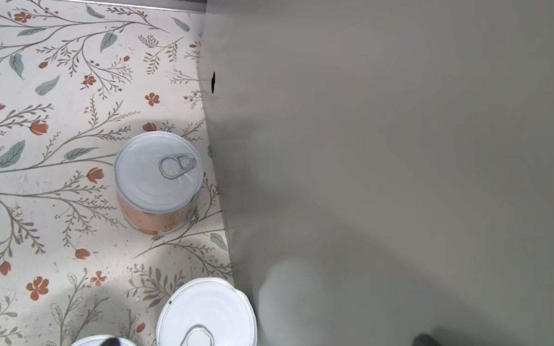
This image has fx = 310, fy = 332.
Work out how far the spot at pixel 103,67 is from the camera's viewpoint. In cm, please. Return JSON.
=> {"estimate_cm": 36.5}
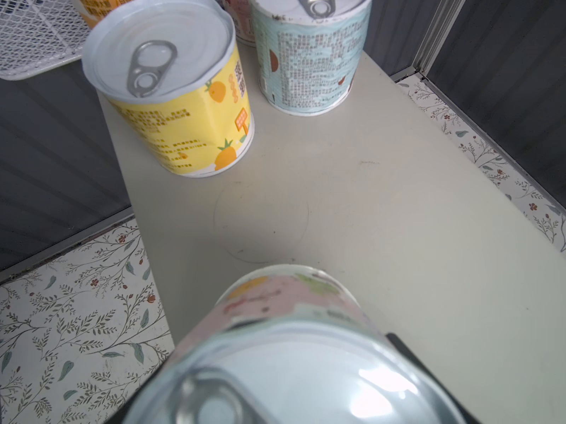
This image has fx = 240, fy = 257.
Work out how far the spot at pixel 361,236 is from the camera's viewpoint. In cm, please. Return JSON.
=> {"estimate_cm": 14.2}
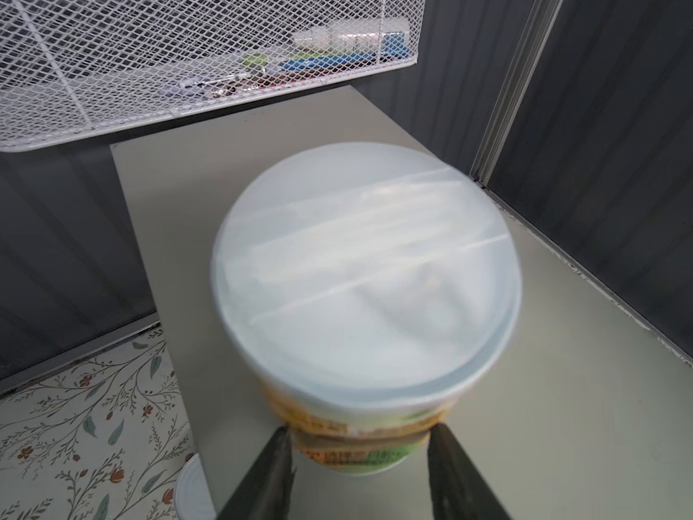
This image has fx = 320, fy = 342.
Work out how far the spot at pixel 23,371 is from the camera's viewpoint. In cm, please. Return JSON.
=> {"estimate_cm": 50.7}
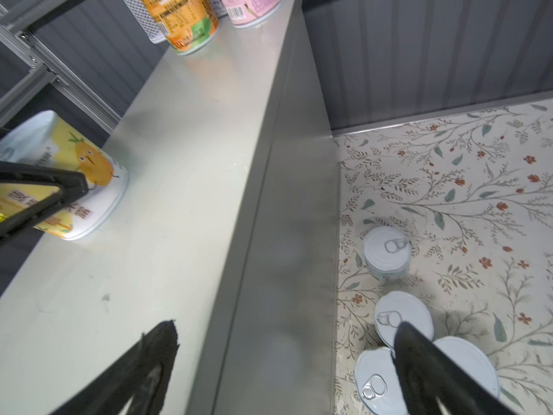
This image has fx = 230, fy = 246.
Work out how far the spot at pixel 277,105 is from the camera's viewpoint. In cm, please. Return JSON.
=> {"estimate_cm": 20.3}
